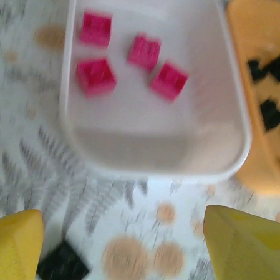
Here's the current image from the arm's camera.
how far is the white tray @ [153, 162] in front of gripper along the direction its pointing
[centimetres]
13.8 cm
What side-to-side motion aligns the claw with the black lego @ [61, 265] (centimetres)?
Left by 4.4 cm
Measure the sideways offset of the white tray @ [153, 162] from the jaws. [centimetres]
Right by 3.3 cm
How far to go forward till I'm level with the black lego @ [61, 265] (centimetres)?
4.6 cm
